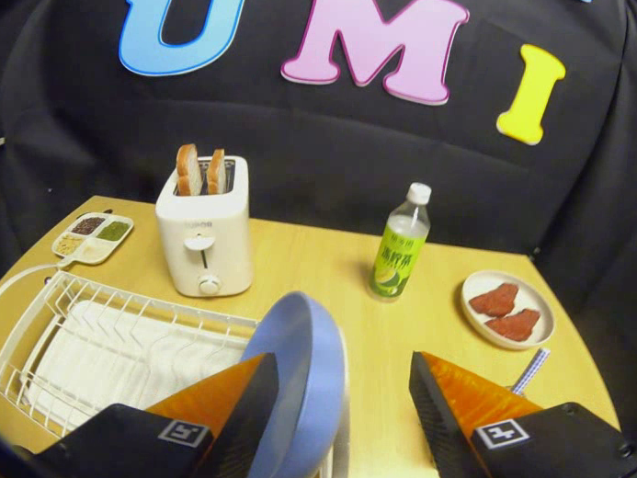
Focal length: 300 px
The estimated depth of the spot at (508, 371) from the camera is 13.3 in.
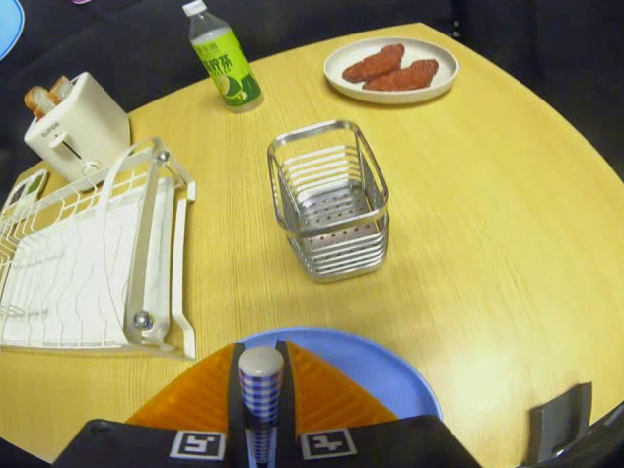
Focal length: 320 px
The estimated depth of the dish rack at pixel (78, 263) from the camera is 13.9 in.
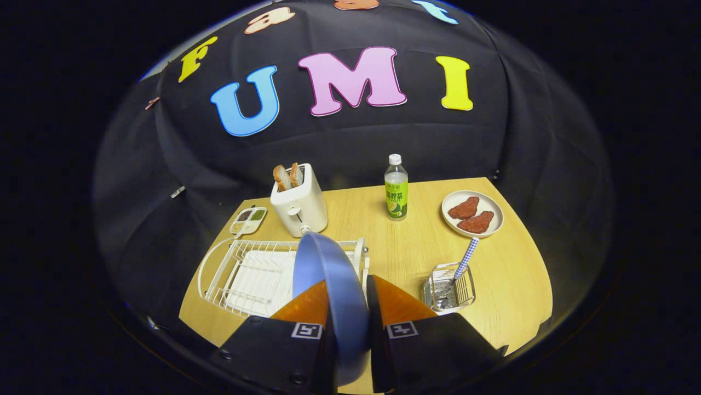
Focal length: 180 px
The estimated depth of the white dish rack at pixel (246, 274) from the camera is 16.7 in.
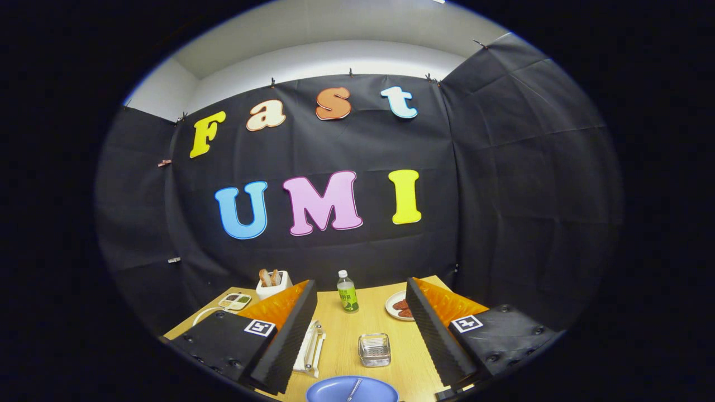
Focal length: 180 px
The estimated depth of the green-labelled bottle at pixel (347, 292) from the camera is 21.9 in.
